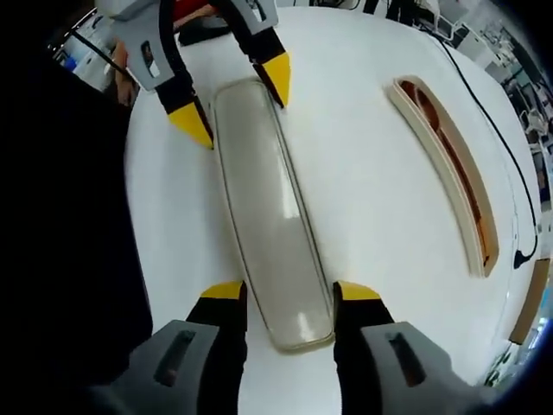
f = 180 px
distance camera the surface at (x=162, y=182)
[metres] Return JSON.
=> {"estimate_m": 0.137}
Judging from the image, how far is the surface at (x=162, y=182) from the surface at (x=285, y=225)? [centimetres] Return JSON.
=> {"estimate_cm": 11.6}
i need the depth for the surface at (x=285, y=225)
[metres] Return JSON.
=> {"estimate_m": 0.127}
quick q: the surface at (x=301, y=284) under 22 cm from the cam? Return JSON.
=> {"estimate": true}
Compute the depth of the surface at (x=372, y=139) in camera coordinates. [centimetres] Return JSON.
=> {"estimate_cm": 13.8}
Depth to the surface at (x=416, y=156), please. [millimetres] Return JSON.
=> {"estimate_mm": 135}
